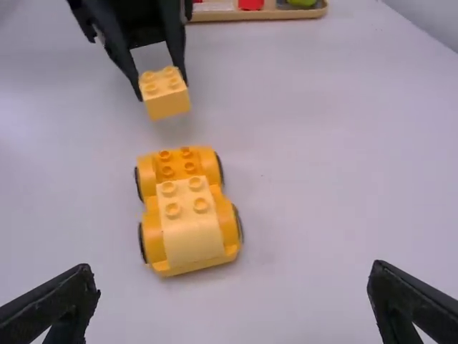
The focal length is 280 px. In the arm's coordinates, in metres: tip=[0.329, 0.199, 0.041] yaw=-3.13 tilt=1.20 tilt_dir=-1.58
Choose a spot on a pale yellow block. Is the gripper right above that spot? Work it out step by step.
Pale yellow block: pixel (191, 231)
Going straight down, the gripper lands at: (225, 337)
Offset right in the picture: about -0.020 m
Offset up in the picture: about 0.043 m
Picture right, in the arm's axes = (cos(yaw), sin(yaw)) = (cos(-3.13), sin(-3.13)) = (-1.000, -0.012)
Picture up, in the arm's axes = (-sin(yaw), cos(yaw)) = (0.012, -1.000)
Move = offset right * picture right + offset up * picture up = -0.020 * (-1.000, -0.012) + 0.043 * (0.012, -1.000) = (0.021, -0.043) m
Target = tip + move = (0.329, 0.199) + (0.021, -0.043) = (0.350, 0.156) m
Distance to move = sqrt(0.021^2 + (-0.043)^2) = 0.048 m
Lined up (within 0.02 m)? 0.048 >= 0.02, so no
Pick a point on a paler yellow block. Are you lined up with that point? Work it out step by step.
Paler yellow block: pixel (162, 87)
Going straight down, the gripper lands at: (225, 337)
Offset right in the picture: about -0.048 m
Offset up in the picture: about 0.145 m
Picture right, in the arm's axes = (cos(yaw), sin(yaw)) = (cos(-3.13), sin(-3.13)) = (-1.000, -0.012)
Picture up, in the arm's axes = (-sin(yaw), cos(yaw)) = (0.012, -1.000)
Move = offset right * picture right + offset up * picture up = -0.048 * (-1.000, -0.012) + 0.145 * (0.012, -1.000) = (0.050, -0.144) m
Target = tip + move = (0.329, 0.199) + (0.050, -0.144) = (0.379, 0.055) m
Distance to move = sqrt(0.050^2 + (-0.144)^2) = 0.152 m
Lined up (within 0.02 m)? 0.152 >= 0.02, so no
